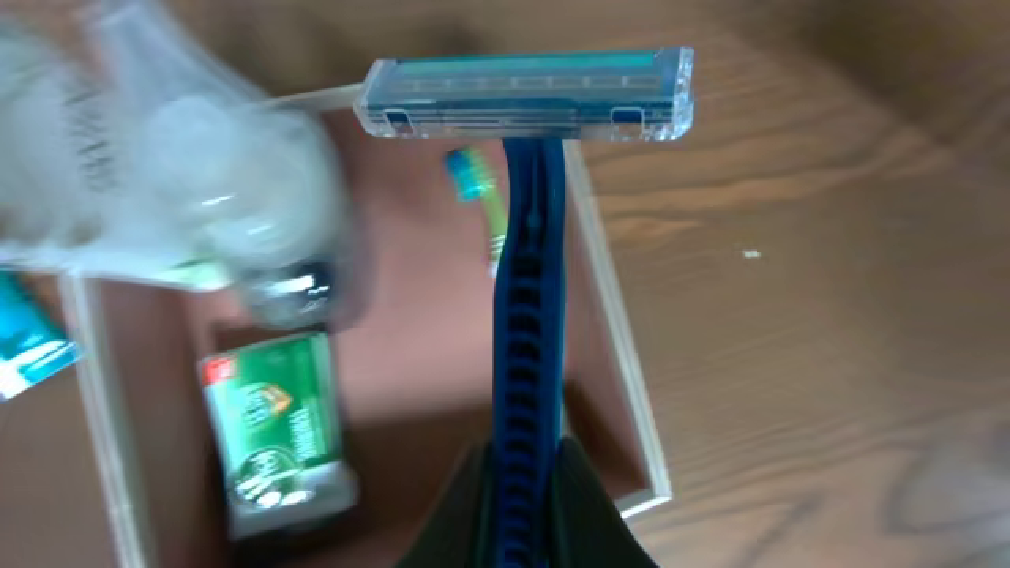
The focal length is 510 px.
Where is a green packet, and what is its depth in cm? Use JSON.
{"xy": [276, 426], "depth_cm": 23.6}
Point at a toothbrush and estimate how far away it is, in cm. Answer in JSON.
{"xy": [471, 177], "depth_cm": 28.7}
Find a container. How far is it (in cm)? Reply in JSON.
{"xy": [619, 371], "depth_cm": 21.4}
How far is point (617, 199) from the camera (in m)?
0.312
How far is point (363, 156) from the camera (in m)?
0.288
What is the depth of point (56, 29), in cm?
27.0
